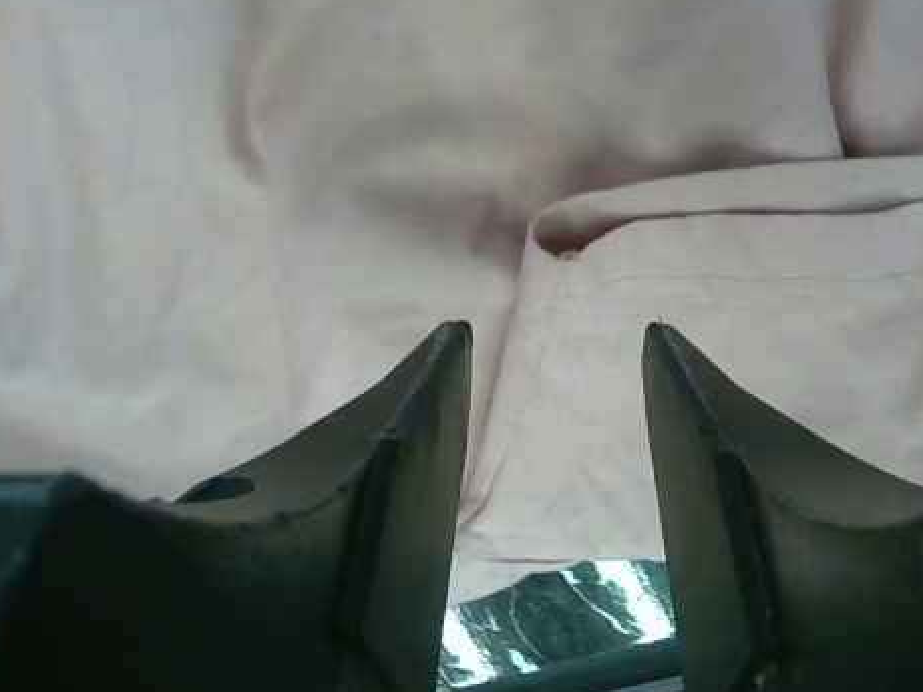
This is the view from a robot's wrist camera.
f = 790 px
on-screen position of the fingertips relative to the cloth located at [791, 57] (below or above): below
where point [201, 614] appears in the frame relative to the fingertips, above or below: below
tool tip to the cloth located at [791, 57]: 10.0 centimeters
